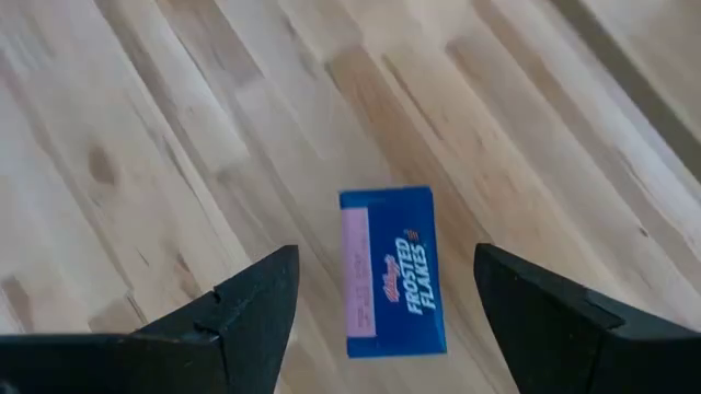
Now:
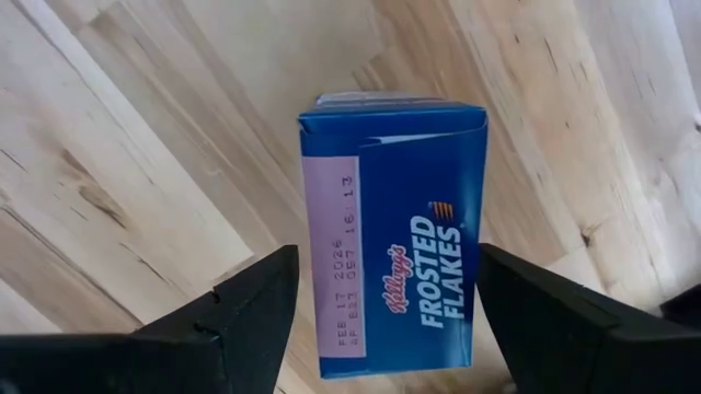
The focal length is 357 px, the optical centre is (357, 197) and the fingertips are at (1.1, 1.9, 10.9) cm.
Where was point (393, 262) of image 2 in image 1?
[388, 266]
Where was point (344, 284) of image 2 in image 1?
[361, 280]
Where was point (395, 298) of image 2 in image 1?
[391, 290]
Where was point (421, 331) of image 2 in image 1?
[408, 316]
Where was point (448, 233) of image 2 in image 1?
[417, 249]
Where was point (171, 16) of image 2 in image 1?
[262, 170]
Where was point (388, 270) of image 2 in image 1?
[385, 271]
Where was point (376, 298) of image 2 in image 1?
[379, 290]
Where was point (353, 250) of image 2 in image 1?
[365, 259]
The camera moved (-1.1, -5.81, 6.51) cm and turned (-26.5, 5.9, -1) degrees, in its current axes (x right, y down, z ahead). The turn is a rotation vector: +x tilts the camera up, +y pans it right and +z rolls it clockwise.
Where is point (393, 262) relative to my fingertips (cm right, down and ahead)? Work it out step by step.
Match in image 1: (388, 266)
Lens distortion: small
With the camera's turn undone = (388, 266) rotated by (26.5, -5.9, 1) degrees = (351, 98)
Disparity in y = 98 − 262 = -164 px
Pixels from centre = 98 − 197 = -99 px
Depth = (focal length × move down − pixels from centre × move ahead) / disparity = (357 × (-5.81) − (-99) × 6.51) / (-164) = (-2074.17 − (-644.49)) / (-164) = -1429.68 / (-164) = 8.7 cm
Right of the camera = (x − centre x) × depth / focal length = (393 − 357) × 8.7 / 357 = 0.9 cm
Down from the camera = (y − centre y) × depth / focal length = (262 − 197) × 8.7 / 357 = 1.6 cm
Offset = (right, down, depth) − fingertips = (0.9, 1.6, 8.7) − (1.1, 1.9, 10.9) = (-0.2, -0.3, -2.2) cm
Would closing now pinch that exact spot? maybe
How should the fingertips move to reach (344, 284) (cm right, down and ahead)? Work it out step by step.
Match in image 1: (361, 280)
Lens distortion: small
With the camera's turn undone = (361, 280) rotated by (26.5, -5.9, 1) degrees = (323, 111)
Disparity in y = 111 − 284 = -173 px
Pixels from centre = 111 − 197 = -86 px
Depth = (focal length × move down − pixels from centre × move ahead) / disparity = (357 × (-5.81) − (-86) × 6.51) / (-173) = (-2074.17 − (-559.86)) / (-173) = -1514.31 / (-173) = 8.8 cm
Right of the camera = (x − centre x) × depth / focal length = (344 − 357) × 8.8 / 357 = -0.3 cm
Down from the camera = (y − centre y) × depth / focal length = (284 − 197) × 8.8 / 357 = 2.1 cm
Offset = (right, down, depth) − fingertips = (-0.3, 2.1, 8.8) − (1.1, 1.9, 10.9) = (-1.4, 0.2, -2.1) cm
Would closing now pinch that exact spot? yes
